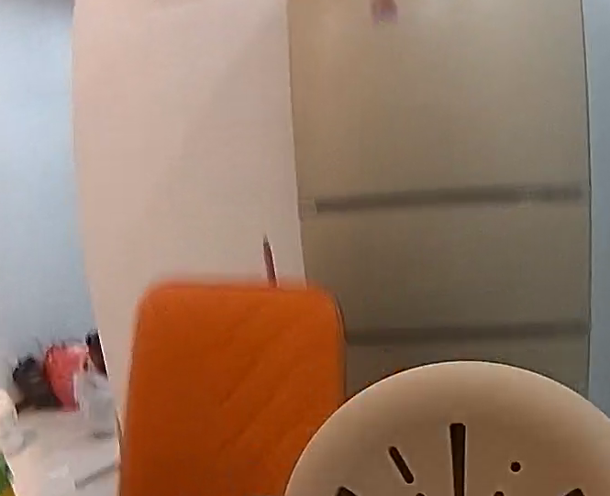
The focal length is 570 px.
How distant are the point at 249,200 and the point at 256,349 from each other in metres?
1.009

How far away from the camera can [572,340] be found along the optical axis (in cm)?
91.1

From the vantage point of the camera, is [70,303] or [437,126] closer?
[437,126]

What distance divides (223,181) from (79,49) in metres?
0.727

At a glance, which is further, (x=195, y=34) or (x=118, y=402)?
(x=118, y=402)

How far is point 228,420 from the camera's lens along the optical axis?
640 millimetres

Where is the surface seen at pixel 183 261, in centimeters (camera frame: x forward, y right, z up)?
(168.8, -37.2, -3.1)

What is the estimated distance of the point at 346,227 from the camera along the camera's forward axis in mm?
997

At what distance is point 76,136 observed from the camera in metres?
1.733

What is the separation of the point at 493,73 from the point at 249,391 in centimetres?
64.6

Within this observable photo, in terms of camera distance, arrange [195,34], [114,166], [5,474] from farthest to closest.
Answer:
[114,166]
[195,34]
[5,474]

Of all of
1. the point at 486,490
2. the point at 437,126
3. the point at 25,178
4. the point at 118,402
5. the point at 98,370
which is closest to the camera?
the point at 486,490

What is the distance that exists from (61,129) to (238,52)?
2.127 m

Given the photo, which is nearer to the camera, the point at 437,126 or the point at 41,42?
the point at 437,126

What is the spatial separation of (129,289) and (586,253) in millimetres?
1371

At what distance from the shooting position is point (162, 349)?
2.312 feet

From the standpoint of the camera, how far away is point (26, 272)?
2.983m

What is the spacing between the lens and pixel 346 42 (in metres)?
0.951

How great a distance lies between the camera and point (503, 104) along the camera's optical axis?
0.890 metres

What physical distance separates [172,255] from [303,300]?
1.169m

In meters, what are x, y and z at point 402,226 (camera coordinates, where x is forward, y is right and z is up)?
(0.968, 0.167, 0.037)

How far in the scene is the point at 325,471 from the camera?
99mm

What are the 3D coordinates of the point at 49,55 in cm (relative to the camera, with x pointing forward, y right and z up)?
(306.3, -162.0, 120.4)
